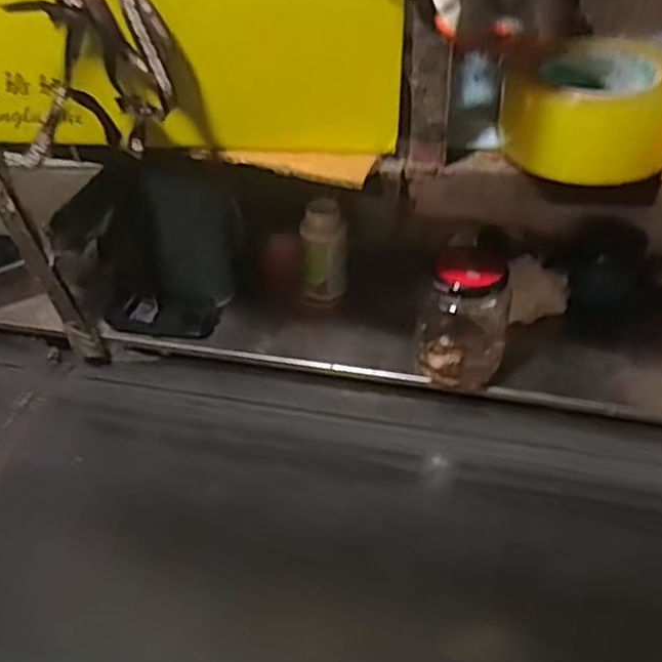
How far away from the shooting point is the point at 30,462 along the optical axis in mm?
678

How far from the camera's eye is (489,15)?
1.336 feet

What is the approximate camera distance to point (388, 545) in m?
0.65

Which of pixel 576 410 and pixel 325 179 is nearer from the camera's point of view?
pixel 325 179

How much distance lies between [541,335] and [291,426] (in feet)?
0.90

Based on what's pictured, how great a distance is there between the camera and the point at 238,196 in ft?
2.49

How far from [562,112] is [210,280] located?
1.484 feet

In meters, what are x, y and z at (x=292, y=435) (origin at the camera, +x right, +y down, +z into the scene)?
(-0.037, 0.100, 0.716)

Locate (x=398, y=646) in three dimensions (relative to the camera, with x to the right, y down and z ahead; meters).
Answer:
(0.052, 0.243, 0.577)

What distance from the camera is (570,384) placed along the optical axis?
71.6 cm

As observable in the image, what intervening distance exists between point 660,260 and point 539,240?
0.14m

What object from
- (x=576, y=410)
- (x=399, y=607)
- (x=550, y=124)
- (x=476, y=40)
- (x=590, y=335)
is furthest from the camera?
(x=590, y=335)

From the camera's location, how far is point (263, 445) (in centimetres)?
70.8

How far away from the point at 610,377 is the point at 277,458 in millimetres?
331

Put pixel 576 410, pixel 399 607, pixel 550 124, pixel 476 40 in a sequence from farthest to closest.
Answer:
pixel 576 410 → pixel 399 607 → pixel 550 124 → pixel 476 40

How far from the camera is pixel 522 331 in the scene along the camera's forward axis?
769mm

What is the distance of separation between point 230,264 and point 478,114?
0.34 meters

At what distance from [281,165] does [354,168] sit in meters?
0.05

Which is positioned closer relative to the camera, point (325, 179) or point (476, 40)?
point (476, 40)

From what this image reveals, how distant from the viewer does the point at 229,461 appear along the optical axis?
0.70 meters

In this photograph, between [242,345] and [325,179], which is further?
[242,345]

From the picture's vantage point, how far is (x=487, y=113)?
0.56 m

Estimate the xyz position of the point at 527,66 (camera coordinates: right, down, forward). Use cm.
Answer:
(13.2, -17.8, 49.5)
